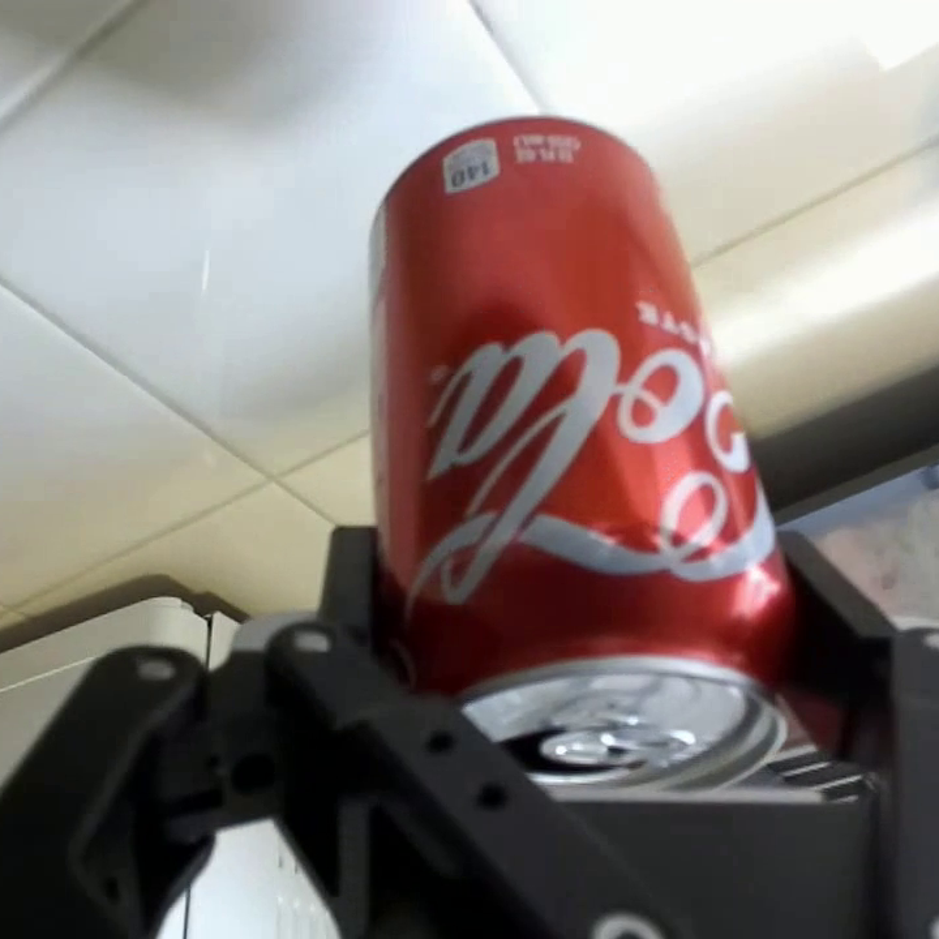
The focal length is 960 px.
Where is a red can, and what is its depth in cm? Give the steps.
Pixel: (547, 327)
Edges: (374, 499), (740, 425)
Apparent size = √((740 - 374)² + (499 - 425)²) = 373 px
Real size ≈ 5.7 cm
Depth = focal length · real size / apparent size = 960 · 5.7 / 373 = 14.7 cm
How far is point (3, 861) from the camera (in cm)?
8.4
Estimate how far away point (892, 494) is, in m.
0.298
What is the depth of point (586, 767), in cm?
14.0
